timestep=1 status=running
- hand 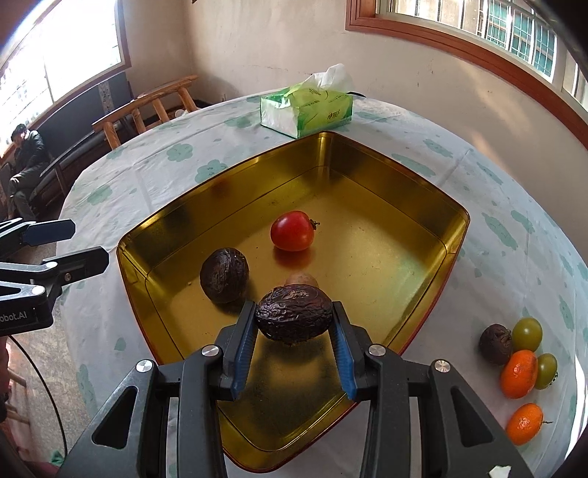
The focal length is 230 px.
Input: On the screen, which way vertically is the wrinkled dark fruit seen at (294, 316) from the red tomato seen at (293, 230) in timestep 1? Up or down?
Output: down
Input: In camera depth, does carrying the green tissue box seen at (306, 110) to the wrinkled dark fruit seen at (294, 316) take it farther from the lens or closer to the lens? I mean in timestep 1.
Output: closer
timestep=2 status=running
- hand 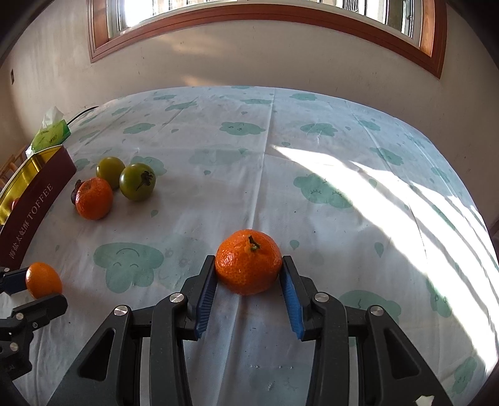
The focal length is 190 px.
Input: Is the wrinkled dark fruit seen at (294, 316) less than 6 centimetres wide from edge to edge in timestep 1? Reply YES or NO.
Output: YES
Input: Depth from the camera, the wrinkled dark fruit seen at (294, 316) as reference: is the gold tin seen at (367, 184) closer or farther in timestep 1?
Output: farther
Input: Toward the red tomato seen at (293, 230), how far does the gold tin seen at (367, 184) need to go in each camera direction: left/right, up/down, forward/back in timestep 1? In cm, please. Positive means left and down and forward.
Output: (8.0, 5.6, -5.8)
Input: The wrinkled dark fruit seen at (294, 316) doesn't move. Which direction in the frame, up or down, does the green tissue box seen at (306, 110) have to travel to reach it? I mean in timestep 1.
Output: down
